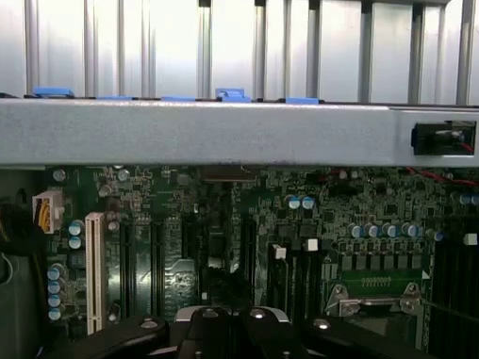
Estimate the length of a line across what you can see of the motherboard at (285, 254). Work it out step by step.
True span: about 27.3 cm
Edges: (47, 248), (432, 259)
Span in the image = sqrt((432 - 47)^2 + (259 - 248)^2) = 385 px
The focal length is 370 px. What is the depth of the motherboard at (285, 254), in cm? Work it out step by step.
Distance from the camera = focal length * true span / span in the image = 370 * 27.3 / 385 = 26.2 cm
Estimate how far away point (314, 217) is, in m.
0.26
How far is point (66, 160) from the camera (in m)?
0.10
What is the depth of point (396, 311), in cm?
26.9
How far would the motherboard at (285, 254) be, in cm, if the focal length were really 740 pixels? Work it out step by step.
Distance from the camera = focal length * true span / span in the image = 740 * 27.3 / 385 = 52.5 cm
